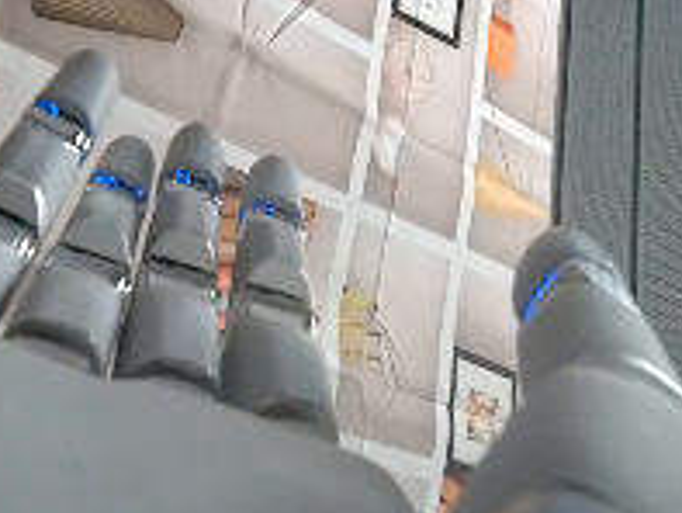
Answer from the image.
Out of the surface at (98, 29) and the surface at (330, 178), which one is the farther away? The surface at (330, 178) is more distant.
How far apart, point to point, are the surface at (496, 216) and the surface at (330, 178)? Estimated: 0.221 m.
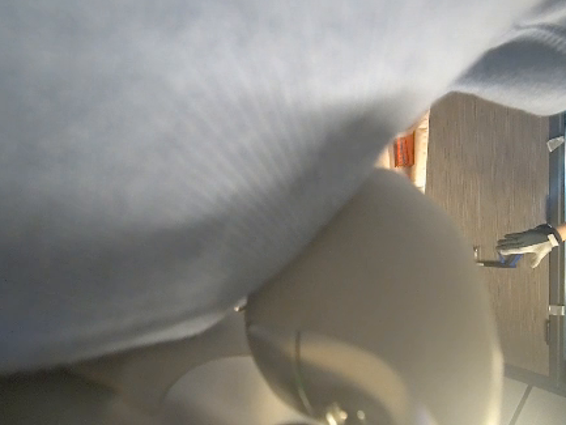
Out of the surface at (437, 169) and the surface at (553, 190), which one is the farther away? The surface at (437, 169) is more distant.
How far apart, point to point, are the surface at (437, 169) and the surface at (502, 226)? Estimated: 0.530 m.
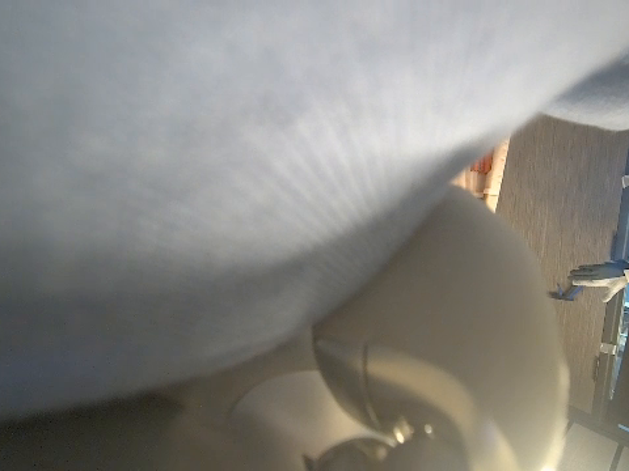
How far apart, point to point, are the surface at (552, 136) and the surface at (624, 199)? Estimated: 0.511 m.
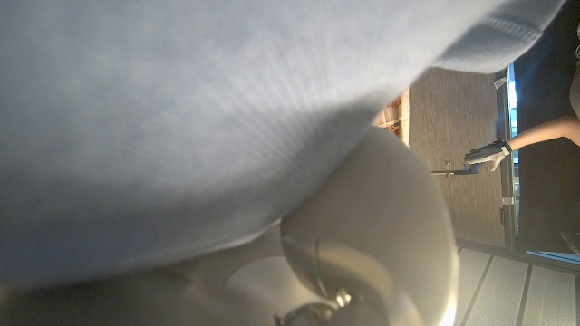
How far apart, point to point, are the surface at (421, 103) and the surface at (487, 281)? Estimated: 1.499 m.
